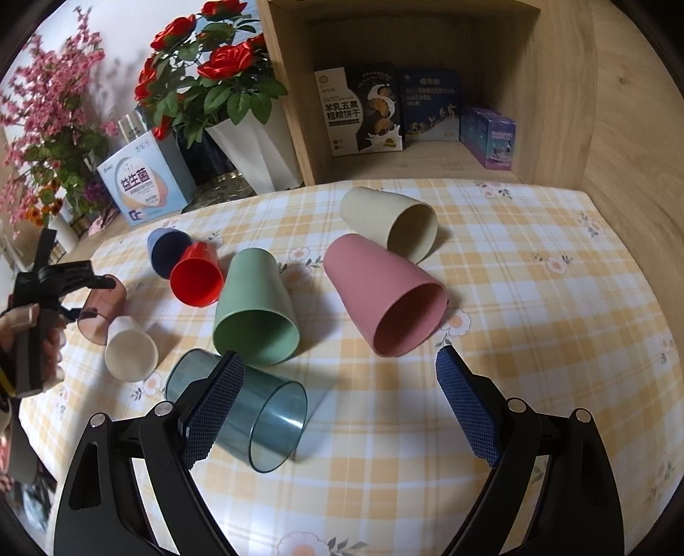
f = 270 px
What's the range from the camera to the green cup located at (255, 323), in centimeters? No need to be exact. 24 centimeters
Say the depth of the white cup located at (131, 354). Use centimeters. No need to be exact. 21 centimeters
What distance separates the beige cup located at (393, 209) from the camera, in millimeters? 236 millimeters
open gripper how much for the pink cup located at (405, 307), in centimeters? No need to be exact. 6 centimeters
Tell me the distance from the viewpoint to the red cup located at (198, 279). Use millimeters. 289 millimeters
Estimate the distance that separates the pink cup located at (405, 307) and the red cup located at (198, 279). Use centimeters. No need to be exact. 24 centimeters
